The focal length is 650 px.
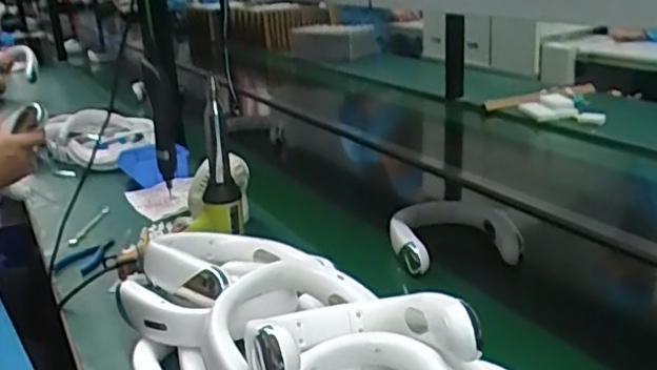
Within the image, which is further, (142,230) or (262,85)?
(262,85)

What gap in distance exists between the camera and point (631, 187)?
6.976 ft

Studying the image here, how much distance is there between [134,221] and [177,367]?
51.3 centimetres

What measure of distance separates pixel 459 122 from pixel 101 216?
4.150ft

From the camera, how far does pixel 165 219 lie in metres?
1.217

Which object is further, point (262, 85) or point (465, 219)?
point (262, 85)

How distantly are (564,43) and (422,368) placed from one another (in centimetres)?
196.0

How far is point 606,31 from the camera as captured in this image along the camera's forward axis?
92.95 inches

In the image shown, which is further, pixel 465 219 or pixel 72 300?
pixel 465 219

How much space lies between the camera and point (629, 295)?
2149 millimetres

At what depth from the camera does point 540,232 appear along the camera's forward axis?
7.158 ft

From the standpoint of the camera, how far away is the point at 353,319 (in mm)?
719

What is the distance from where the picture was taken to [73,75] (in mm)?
2492

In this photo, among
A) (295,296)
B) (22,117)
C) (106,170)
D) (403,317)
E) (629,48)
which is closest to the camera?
(403,317)

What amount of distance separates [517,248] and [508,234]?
0.085 feet

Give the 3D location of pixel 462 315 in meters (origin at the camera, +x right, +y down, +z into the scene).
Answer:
(0.117, 0.114, 0.569)

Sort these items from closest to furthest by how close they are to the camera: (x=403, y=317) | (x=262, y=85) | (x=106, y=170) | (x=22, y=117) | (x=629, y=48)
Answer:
(x=403, y=317)
(x=22, y=117)
(x=106, y=170)
(x=629, y=48)
(x=262, y=85)

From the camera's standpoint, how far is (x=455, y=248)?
1038 millimetres

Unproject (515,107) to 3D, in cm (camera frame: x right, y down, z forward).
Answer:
(54.4, -22.5, 190.1)

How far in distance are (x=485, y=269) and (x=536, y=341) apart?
14.3 cm

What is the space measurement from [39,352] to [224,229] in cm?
49.7

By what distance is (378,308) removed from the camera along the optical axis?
2.353 feet

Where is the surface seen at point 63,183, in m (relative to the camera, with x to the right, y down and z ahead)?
(-0.600, -0.004, 1.479)
